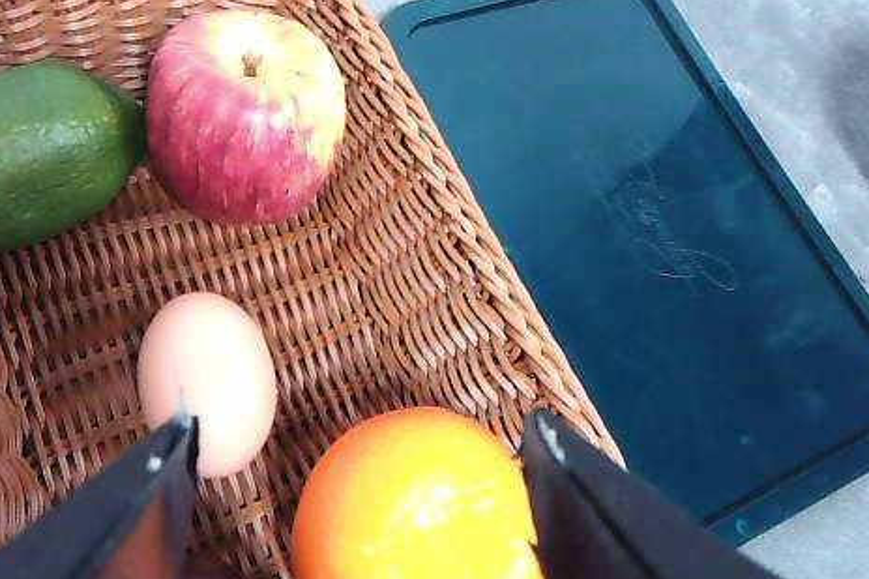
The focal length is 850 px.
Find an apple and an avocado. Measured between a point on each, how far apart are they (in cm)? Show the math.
Apple: at (246, 117), depth: about 27.5 cm
Avocado: at (14, 152), depth: about 27.1 cm
Offset in the image plane: about 7.4 cm
Depth offset = 27.5 - 27.1 = 0.4 cm
Distance = sqrt(offset in the image plane^2 + depth offset^2) = sqrt(7.4^2 + 0.4^2) = 7.4 cm
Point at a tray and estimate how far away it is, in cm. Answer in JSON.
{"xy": [663, 255], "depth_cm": 38.3}
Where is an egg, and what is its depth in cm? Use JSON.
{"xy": [208, 377], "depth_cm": 26.4}
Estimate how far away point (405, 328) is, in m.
0.32
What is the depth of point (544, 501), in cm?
11.3
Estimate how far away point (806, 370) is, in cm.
37.3
